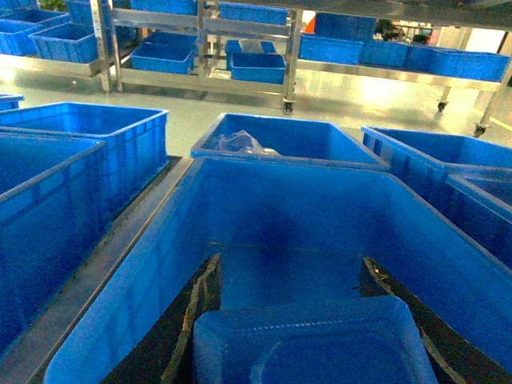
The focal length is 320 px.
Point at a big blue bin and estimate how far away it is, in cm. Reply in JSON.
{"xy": [318, 136], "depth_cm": 98.5}
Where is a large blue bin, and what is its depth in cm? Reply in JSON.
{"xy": [52, 200], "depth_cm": 40.5}
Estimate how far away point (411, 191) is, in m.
0.450
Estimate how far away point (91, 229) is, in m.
0.524
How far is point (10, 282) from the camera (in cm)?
33.7
